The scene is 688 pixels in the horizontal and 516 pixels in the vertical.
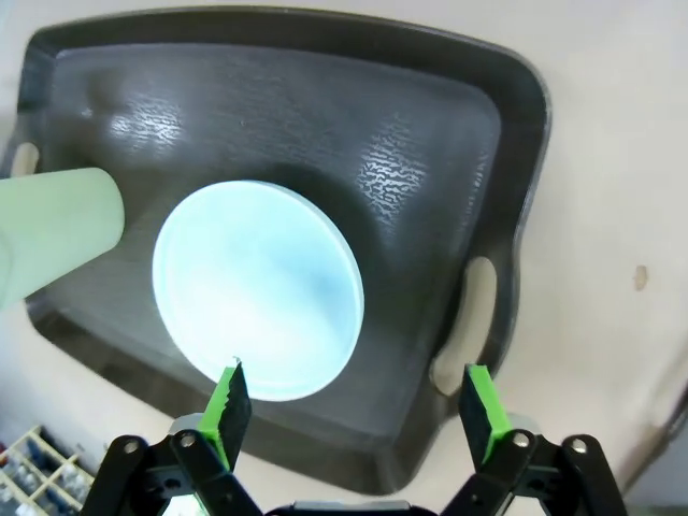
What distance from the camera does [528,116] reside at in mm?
161

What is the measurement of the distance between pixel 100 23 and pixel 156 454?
0.262 meters

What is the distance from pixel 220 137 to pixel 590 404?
0.294 meters

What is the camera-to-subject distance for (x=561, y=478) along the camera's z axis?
85 mm

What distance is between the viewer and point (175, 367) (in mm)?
287

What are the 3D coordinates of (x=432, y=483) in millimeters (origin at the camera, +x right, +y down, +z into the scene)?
(68, 170, 269)

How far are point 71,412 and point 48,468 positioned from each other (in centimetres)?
312.4

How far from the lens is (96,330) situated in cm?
30.6

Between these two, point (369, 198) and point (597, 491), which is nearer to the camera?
point (597, 491)

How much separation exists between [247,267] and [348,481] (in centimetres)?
17.8

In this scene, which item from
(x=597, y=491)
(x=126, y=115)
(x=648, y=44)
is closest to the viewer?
(x=597, y=491)

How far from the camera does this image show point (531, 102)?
155mm

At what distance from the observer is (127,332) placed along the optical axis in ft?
0.957

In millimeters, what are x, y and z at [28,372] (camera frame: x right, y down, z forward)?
(-438, 146, 398)

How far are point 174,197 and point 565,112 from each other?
240 millimetres

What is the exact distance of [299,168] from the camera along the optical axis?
21.3 cm

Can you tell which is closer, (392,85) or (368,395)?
(392,85)

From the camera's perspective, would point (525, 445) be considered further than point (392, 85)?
No

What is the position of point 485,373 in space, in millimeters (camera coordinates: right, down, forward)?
(46, 35, 121)

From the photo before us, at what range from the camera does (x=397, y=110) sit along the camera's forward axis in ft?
0.627

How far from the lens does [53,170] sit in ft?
0.863

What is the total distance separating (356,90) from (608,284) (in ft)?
0.589

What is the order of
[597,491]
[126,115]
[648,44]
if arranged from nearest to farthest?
[597,491] → [648,44] → [126,115]
